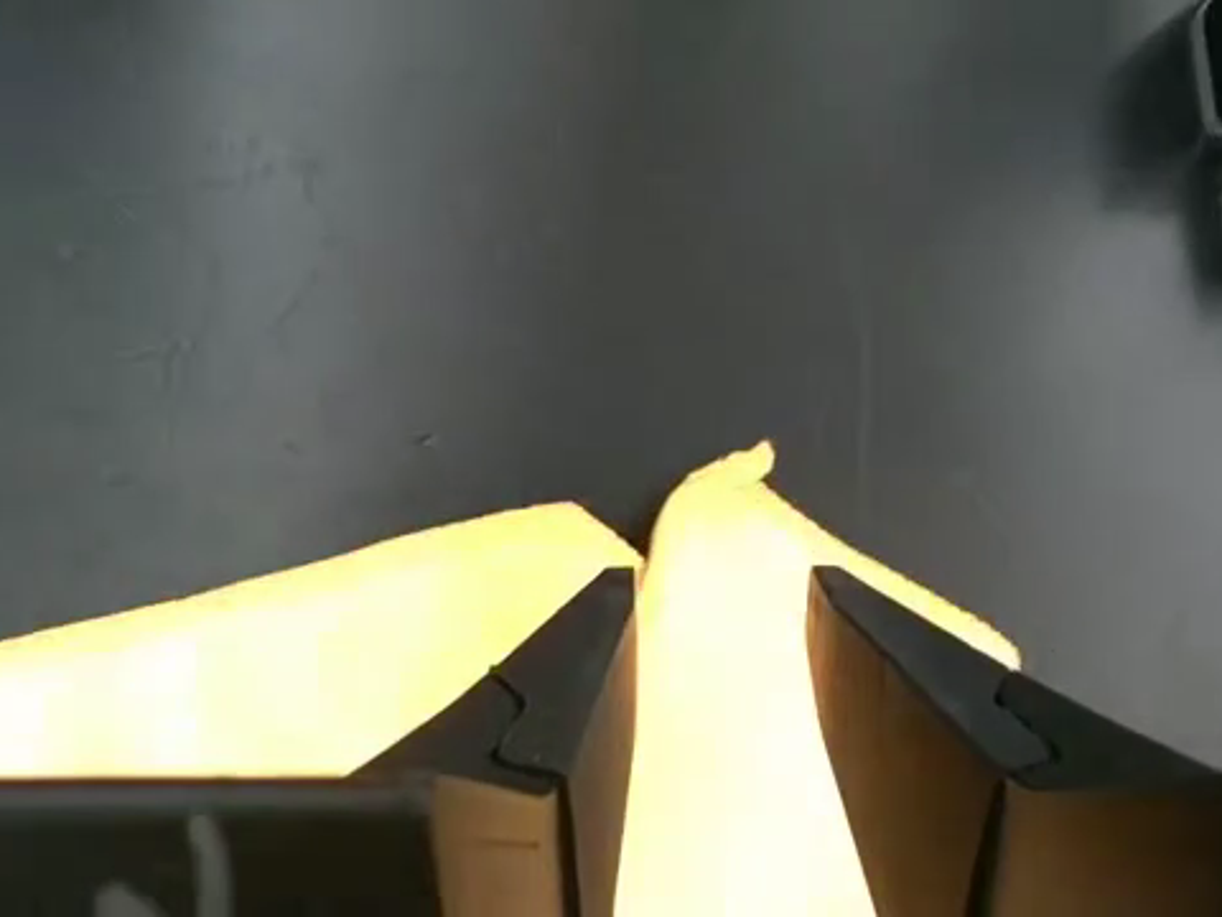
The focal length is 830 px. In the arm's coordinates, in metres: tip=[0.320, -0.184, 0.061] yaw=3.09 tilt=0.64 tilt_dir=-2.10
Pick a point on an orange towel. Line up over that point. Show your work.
Orange towel: pixel (716, 548)
Going straight down, the gripper lands at: (599, 621)
Offset right in the picture ≈ 0.020 m
Offset up in the picture ≈ 0.014 m
Picture right, in the arm's axes = (cos(yaw), sin(yaw)) = (cos(3.09), sin(3.09)) = (-0.999, 0.052)
Picture up, in the arm's axes = (-sin(yaw), cos(yaw)) = (-0.052, -0.999)
Move = offset right × picture right + offset up × picture up = 0.020 × (-0.999, 0.052) + 0.014 × (-0.052, -0.999) = (-0.021, -0.013) m
Target = tip + move = (0.320, -0.184) + (-0.021, -0.013) = (0.299, -0.197) m
Distance to move = √((-0.021)² + (-0.013)²) = 0.025 m
Lined up already (within 0.02 m)? 0.025 ≥ 0.02, so no
